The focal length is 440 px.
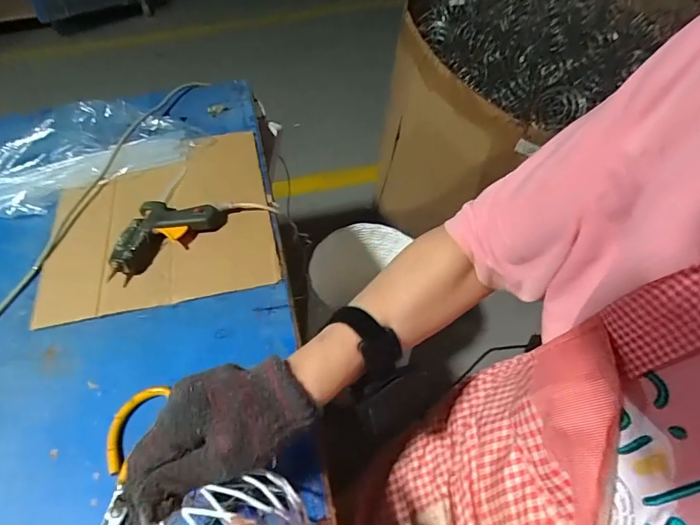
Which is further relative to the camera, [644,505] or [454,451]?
[454,451]

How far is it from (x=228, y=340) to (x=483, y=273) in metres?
0.274

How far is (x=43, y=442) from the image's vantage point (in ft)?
1.315

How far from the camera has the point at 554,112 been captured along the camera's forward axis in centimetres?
120.1

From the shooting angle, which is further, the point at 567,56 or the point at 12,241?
the point at 567,56

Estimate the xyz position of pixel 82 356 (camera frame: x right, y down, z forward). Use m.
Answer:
(-0.298, 0.105, 0.457)

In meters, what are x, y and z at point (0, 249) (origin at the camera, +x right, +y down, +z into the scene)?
(-0.473, -0.018, 0.544)

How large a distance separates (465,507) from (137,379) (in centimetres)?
35.1

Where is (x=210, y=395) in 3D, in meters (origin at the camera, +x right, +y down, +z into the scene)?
(-0.095, 0.091, 0.289)

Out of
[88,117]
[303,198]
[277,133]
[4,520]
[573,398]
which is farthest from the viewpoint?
[303,198]

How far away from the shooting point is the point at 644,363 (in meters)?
0.243

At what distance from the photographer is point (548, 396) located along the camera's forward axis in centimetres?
30.9

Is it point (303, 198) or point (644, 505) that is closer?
point (644, 505)

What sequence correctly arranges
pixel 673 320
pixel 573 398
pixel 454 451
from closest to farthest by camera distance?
pixel 673 320
pixel 573 398
pixel 454 451

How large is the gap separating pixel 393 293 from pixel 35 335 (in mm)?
411

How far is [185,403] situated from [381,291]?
18.0 centimetres

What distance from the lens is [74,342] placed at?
1.527ft

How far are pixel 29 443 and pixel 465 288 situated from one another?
17.44 inches

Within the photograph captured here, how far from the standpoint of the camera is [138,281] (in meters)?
0.518

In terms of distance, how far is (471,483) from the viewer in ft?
1.431

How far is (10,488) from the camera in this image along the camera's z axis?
0.373m

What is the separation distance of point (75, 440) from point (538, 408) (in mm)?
417

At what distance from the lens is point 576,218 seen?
30.7 cm
